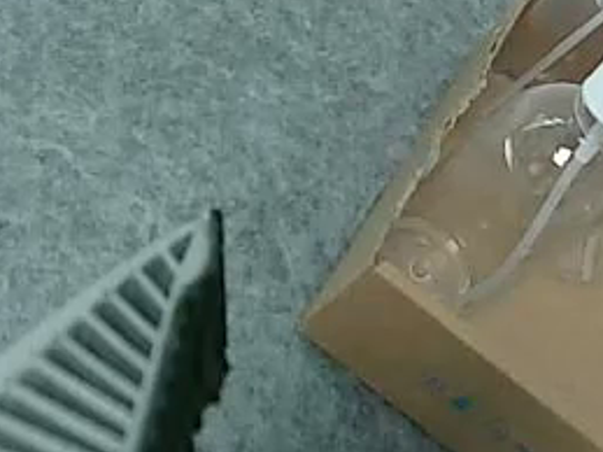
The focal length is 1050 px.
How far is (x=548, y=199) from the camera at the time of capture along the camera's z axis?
29.5 centimetres

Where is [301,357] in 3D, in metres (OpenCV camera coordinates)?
(0.000, 0.041, 0.333)

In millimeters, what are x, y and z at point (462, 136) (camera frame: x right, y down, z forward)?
(61, -34, 393)

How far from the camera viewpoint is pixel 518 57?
39.3cm

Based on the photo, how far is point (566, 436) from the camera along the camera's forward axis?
0.300 m

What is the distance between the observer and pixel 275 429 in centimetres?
32.0

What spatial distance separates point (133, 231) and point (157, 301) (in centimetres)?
21.7

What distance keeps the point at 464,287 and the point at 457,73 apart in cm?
9.6

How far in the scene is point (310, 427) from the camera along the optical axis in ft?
1.066

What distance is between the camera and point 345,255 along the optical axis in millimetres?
348

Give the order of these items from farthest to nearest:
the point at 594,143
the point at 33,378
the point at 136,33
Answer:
the point at 136,33 → the point at 594,143 → the point at 33,378

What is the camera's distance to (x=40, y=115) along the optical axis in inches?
12.96

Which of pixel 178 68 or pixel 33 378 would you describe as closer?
pixel 33 378

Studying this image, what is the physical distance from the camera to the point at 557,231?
30.8cm

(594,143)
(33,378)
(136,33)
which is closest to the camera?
(33,378)

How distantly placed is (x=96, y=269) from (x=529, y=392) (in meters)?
0.129

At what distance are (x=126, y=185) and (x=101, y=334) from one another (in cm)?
22.9

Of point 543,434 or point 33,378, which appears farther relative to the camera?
point 543,434

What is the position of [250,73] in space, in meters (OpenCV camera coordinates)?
(-0.018, -0.054, 0.371)

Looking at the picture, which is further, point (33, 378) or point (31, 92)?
point (31, 92)

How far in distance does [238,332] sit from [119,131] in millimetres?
74

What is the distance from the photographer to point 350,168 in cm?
37.2
